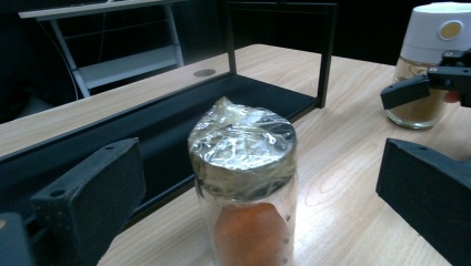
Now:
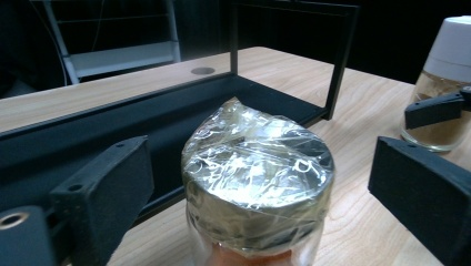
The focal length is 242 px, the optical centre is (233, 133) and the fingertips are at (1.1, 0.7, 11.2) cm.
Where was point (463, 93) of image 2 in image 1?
[430, 74]
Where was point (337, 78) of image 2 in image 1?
[324, 68]
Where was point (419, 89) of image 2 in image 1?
[398, 73]
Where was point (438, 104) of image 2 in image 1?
[408, 86]
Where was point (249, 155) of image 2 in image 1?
[235, 136]
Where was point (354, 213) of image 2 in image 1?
[342, 186]
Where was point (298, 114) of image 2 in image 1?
[292, 105]
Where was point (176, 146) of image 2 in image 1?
[184, 143]
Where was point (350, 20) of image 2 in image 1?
[330, 17]
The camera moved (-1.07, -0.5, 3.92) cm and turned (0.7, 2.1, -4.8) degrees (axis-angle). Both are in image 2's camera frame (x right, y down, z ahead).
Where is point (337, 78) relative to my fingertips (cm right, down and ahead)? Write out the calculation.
In image 1: (324, 68)
Lens distortion: small
Without the rotation = (324, 68) rotated by (-0.7, -2.1, 4.8) degrees = (319, 79)
Shift in x = 319 − 337 = -18 px
Pixels from centre = 319 − 233 = 86 px
Depth = (focal length × move right − pixels from centre × move ahead) ÷ shift = (242 × (-1.07) − 86 × 3.92) ÷ (-18) = (-258.94 − 337.12) ÷ (-18) = -596.06 ÷ (-18) = 33.1 cm
Right of the camera = (x − centre x) × depth ÷ focal length = (337 − 233) × 33.1 ÷ 242 = 14.2 cm
Down from the camera = (y − centre y) × depth ÷ focal length = (78 − 133) × 33.1 ÷ 242 = -7.5 cm
From the fingertips = (right, down, depth) − fingertips = (14.2, -7.5, 33.1) − (1.1, 0.7, 11.2) = (13.1, -8.2, 21.9) cm
Between the fingers? no
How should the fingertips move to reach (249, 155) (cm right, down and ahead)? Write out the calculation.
In image 1: (235, 136)
Lens distortion: small
Without the rotation = (235, 136) rotated by (-0.7, -2.1, 4.8) degrees = (226, 139)
Shift in x = 226 − 249 = -23 px
Pixels from centre = 226 − 233 = -7 px
Depth = (focal length × move right − pixels from centre × move ahead) ÷ shift = (242 × (-1.07) − (-7) × 3.92) ÷ (-23) = (-258.94 − (-27.44)) ÷ (-23) = -231.5 ÷ (-23) = 10.1 cm
Right of the camera = (x − centre x) × depth ÷ focal length = (249 − 233) × 10.1 ÷ 242 = 0.7 cm
Down from the camera = (y − centre y) × depth ÷ focal length = (155 − 133) × 10.1 ÷ 242 = 0.9 cm
From the fingertips = (right, down, depth) − fingertips = (0.7, 0.9, 10.1) − (1.1, 0.7, 11.2) = (-0.4, 0.2, -1.1) cm
Between the fingers? yes
